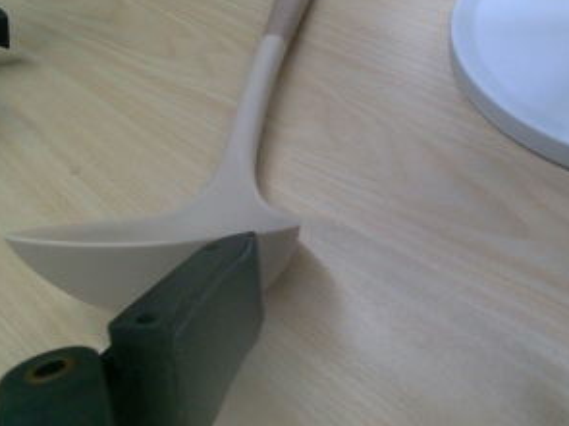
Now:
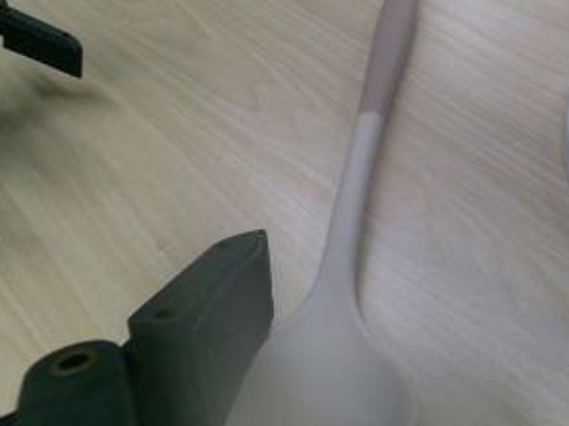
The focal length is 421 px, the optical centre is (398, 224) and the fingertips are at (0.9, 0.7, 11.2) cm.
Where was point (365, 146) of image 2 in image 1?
[265, 62]
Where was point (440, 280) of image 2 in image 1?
[337, 163]
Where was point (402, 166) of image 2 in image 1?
[304, 83]
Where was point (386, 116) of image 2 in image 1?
[290, 44]
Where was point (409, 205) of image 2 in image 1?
[310, 110]
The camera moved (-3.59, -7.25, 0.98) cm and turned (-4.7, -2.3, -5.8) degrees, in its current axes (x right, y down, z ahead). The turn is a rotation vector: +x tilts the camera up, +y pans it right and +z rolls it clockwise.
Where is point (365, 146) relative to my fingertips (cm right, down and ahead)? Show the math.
Same point in image 1: (265, 62)
Lens distortion: small
Corrected for the turn = (265, 62) rotated by (4.7, 2.3, 5.8) degrees = (298, 11)
Disparity in y = 11 - 146 = -135 px
Pixels from centre = 11 - 224 = -213 px
Depth = (focal length × move down - pixels from centre × move ahead) / disparity = (421 × (-7.25) - (-213) × 0.98) / (-135) = (-3052.25 - (-208.74)) / (-135) = -2843.51 / (-135) = 21.1 cm
Right of the camera = (x - centre x) × depth / focal length = (365 - 398) × 21.1 / 421 = -1.7 cm
Down from the camera = (y - centre y) × depth / focal length = (146 - 224) × 21.1 / 421 = -3.9 cm
From the fingertips = (right, down, depth) - fingertips = (-1.7, -3.9, 21.1) - (0.9, 0.7, 11.2) = (-2.6, -4.6, 9.9) cm
Would the fingertips close on that exact spot? no
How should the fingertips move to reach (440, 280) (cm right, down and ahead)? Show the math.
Same point in image 1: (337, 163)
Lens distortion: small
Corrected for the turn = (337, 163) rotated by (4.7, 2.3, 5.8) degrees = (362, 123)
Disparity in y = 123 - 280 = -157 px
Pixels from centre = 123 - 224 = -101 px
Depth = (focal length × move down - pixels from centre × move ahead) / disparity = (421 × (-7.25) - (-101) × 0.98) / (-157) = (-3052.25 - (-98.98)) / (-157) = -2953.27 / (-157) = 18.8 cm
Right of the camera = (x - centre x) × depth / focal length = (440 - 398) × 18.8 / 421 = 1.9 cm
Down from the camera = (y - centre y) × depth / focal length = (280 - 224) × 18.8 / 421 = 2.5 cm
From the fingertips = (right, down, depth) - fingertips = (1.9, 2.5, 18.8) - (0.9, 0.7, 11.2) = (1.0, 1.8, 7.6) cm
Would the fingertips close on that exact spot? no
